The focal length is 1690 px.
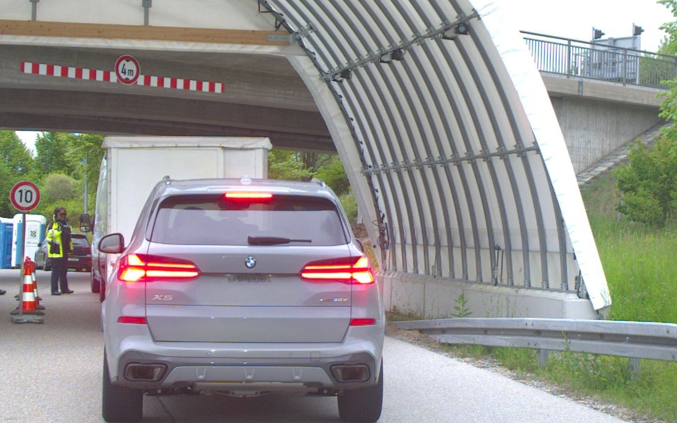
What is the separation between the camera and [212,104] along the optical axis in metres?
49.9

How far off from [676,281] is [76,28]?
1227 centimetres

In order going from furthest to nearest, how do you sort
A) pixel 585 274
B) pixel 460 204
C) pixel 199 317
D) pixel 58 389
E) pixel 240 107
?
pixel 240 107 > pixel 460 204 > pixel 585 274 > pixel 58 389 > pixel 199 317

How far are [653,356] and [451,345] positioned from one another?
6.74 metres

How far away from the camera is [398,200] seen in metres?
29.1

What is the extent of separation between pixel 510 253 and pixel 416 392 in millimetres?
9382

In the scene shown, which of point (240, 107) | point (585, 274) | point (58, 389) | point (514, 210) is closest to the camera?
point (58, 389)

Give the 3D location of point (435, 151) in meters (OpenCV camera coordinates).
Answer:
(1.50, -0.92, 26.13)

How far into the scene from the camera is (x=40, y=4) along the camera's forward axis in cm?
2857

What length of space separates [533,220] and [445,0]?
122 inches

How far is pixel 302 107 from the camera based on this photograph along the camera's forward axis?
153 ft

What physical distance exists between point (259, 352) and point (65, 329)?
10.7m

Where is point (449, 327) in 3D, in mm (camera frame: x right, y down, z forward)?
(1391, 1443, 20993)

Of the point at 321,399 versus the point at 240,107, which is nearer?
the point at 321,399

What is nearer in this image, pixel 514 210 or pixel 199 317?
pixel 199 317

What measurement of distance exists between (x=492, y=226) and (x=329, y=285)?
43.0ft

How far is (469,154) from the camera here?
2406 centimetres

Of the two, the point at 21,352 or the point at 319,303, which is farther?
the point at 21,352

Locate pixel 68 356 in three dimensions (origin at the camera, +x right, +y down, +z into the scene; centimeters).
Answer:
(-280, 149, 1743)

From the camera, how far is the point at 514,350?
18509mm

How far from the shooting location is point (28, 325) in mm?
22284

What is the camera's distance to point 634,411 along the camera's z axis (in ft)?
44.6

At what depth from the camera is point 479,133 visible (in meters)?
23.4
